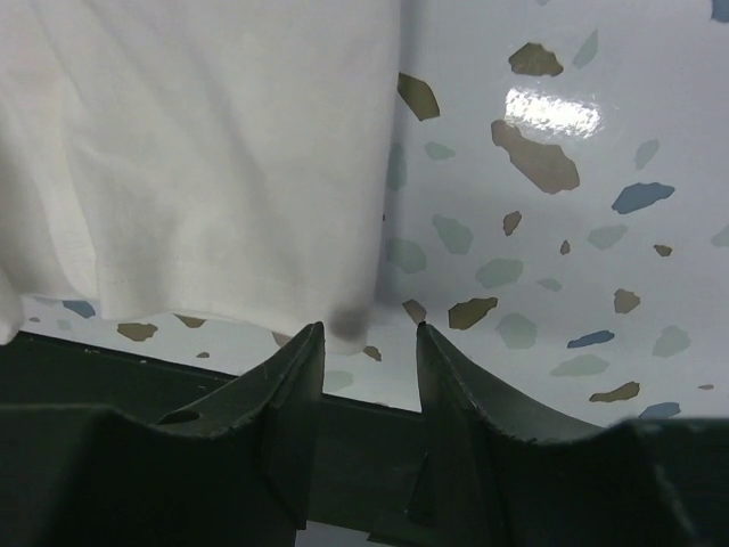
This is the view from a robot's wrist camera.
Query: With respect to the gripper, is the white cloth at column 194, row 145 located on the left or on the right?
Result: left
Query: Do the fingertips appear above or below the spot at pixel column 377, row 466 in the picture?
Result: above
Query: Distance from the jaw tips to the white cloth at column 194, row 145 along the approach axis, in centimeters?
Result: 3.7
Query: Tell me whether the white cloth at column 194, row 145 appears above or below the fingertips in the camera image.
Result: above
